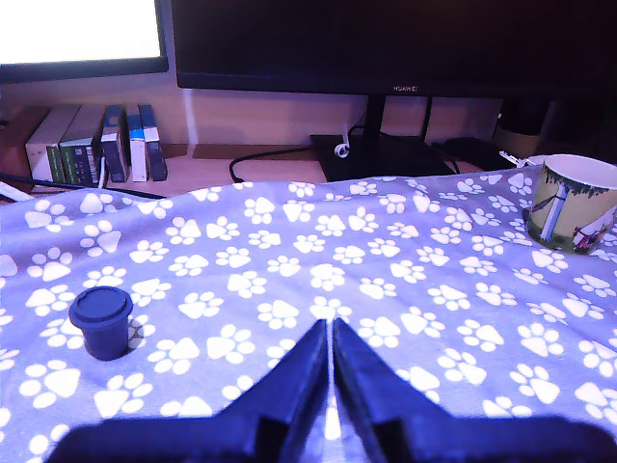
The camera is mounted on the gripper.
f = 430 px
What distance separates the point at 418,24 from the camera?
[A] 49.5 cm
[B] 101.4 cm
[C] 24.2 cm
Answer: [A] 49.5 cm
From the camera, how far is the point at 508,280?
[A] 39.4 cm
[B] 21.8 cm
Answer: [A] 39.4 cm
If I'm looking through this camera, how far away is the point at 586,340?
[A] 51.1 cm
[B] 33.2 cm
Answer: [B] 33.2 cm
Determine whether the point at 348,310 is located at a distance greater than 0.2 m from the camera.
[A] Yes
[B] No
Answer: [A] Yes
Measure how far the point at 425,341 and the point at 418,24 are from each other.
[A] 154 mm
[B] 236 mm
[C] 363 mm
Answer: [C] 363 mm
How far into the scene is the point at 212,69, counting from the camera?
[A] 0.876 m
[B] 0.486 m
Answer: [B] 0.486 m
